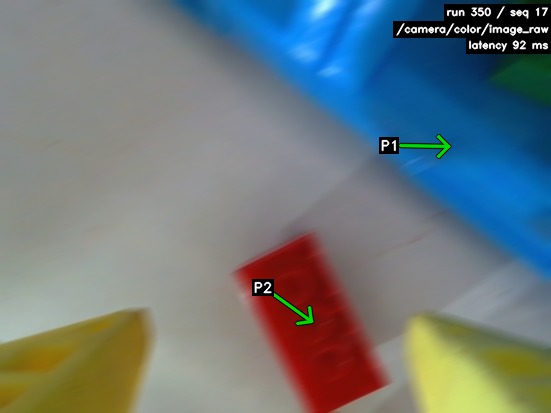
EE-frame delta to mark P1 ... Right 45 mm, up 46 mm, forward 19 mm.
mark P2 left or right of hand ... Right.
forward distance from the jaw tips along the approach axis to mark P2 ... 25 mm.
